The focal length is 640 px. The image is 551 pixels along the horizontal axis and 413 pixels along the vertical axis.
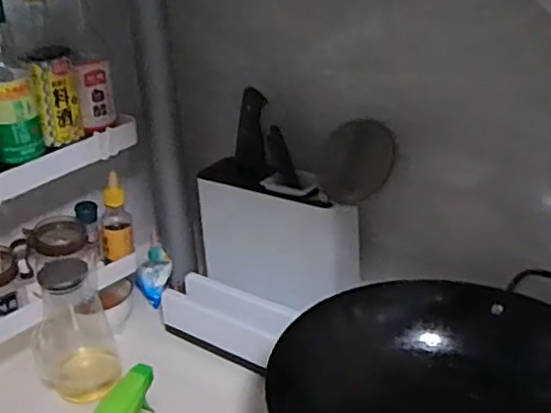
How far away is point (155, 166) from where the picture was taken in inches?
41.27

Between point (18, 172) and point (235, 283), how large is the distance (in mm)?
399

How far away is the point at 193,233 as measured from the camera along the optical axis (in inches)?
41.49

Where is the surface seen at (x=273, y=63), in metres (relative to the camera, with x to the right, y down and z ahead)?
(-0.008, -0.223, 1.016)

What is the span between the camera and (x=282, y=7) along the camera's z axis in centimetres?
97.7

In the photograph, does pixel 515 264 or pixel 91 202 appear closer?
pixel 515 264

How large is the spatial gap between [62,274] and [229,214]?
0.923ft

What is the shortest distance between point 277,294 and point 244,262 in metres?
0.073

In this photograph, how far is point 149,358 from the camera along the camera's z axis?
0.951 m

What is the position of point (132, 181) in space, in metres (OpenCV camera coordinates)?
(-0.250, -0.043, 1.087)

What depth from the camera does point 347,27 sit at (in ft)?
3.249

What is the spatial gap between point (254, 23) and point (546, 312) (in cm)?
56.4

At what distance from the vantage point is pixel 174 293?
39.54 inches

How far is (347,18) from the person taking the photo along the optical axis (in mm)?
985

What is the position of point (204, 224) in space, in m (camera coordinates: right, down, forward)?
(-0.118, 0.029, 1.026)

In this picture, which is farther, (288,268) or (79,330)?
(288,268)

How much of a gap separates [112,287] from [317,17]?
1.700 ft

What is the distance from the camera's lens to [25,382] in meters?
0.922

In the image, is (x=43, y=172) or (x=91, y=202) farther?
(x=91, y=202)

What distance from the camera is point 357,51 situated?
1.004 meters

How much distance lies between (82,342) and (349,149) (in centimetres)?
45.5
